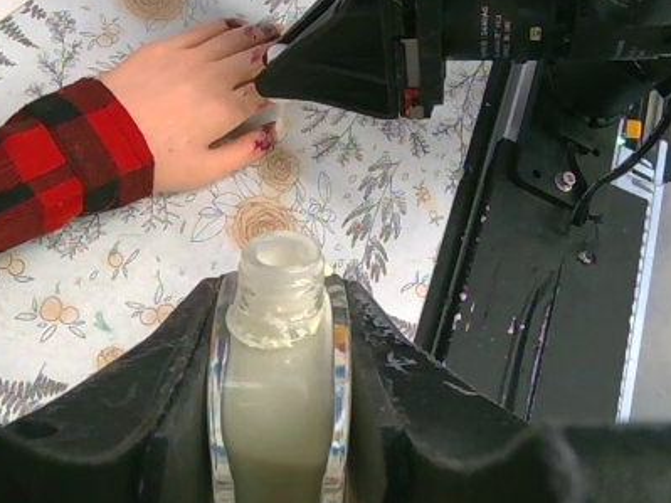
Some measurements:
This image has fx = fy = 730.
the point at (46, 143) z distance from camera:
0.349 m
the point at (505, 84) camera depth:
0.528 m
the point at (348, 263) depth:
0.443 m
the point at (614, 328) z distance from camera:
0.489 m
